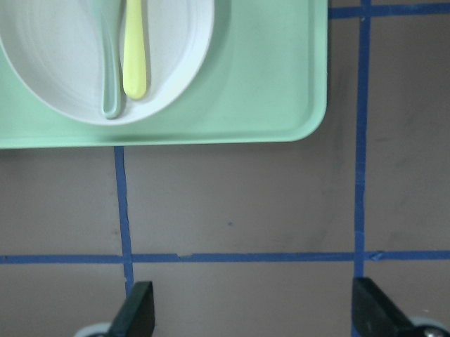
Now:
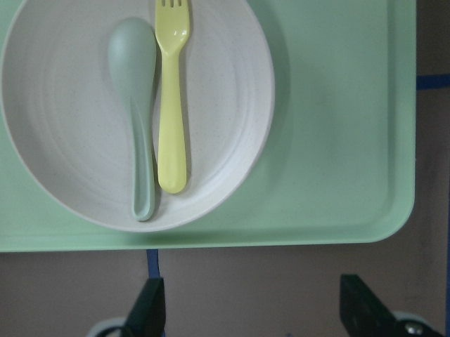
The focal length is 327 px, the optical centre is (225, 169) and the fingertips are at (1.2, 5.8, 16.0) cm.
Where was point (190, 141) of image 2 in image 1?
[149, 56]
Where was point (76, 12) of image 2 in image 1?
out of view
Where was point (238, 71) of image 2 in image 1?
out of view
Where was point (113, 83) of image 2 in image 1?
[88, 5]
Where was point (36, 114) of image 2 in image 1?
[23, 29]
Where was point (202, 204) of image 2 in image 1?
[157, 103]
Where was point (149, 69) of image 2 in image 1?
out of view
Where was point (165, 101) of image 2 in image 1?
[129, 20]
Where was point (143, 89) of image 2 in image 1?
[112, 10]
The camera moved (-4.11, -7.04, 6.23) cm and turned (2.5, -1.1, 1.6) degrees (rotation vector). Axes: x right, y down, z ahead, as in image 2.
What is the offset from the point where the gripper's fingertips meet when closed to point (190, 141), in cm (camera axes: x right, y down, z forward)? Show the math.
In image 1: (149, 56)
Lens distortion: small
With the camera's turn undone = (149, 56) rotated by (-2.5, 1.1, -1.6) degrees = (154, 74)
Parallax in y = 74 - 141 = -67 px
Pixels from centre = 74 - 169 = -95 px
Depth = (focal length * move down - pixels from centre * move ahead) / parallax = (327 * (-7.04) - (-95) * 6.23) / (-67) = (-2302.08 - (-591.85)) / (-67) = -1710.23 / (-67) = 25.5 cm
Right of the camera = (x - centre x) * depth / focal length = (190 - 225) * 25.5 / 327 = -2.7 cm
Down from the camera = (y - centre y) * depth / focal length = (141 - 169) * 25.5 / 327 = -2.2 cm
Offset = (right, down, depth) - fingertips = (-2.7, -2.2, 25.5) - (1.2, 5.8, 16.0) = (-3.9, -8.0, 9.5) cm
Would the fingertips close on that exact spot? no
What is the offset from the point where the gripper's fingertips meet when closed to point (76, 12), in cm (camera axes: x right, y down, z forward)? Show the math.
In image 1: out of view, so can't triangulate
Estimated depth ≈ 24.3 cm
Right of the camera = (x - centre x) * depth / focal length = (76 - 225) * 24.3 / 327 = -11.1 cm
Down from the camera = (y - centre y) * depth / focal length = (12 - 169) * 24.3 / 327 = -11.7 cm
Offset = (right, down, depth) - fingertips = (-11.1, -11.7, 24.3) - (1.2, 5.8, 16.0) = (-12.3, -17.5, 8.3) cm
Would the fingertips close on that exact spot? no
